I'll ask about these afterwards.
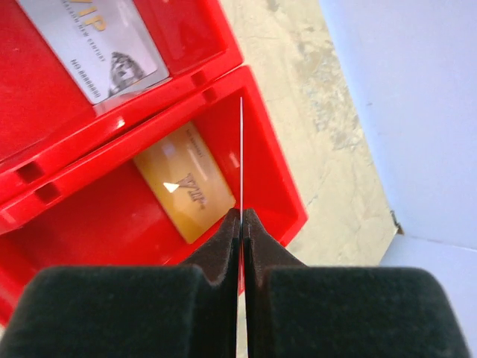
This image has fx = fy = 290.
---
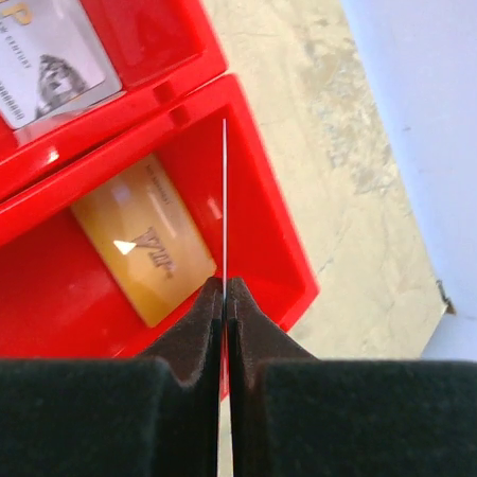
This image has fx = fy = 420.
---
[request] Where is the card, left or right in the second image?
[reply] left
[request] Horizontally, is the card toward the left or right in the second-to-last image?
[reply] left
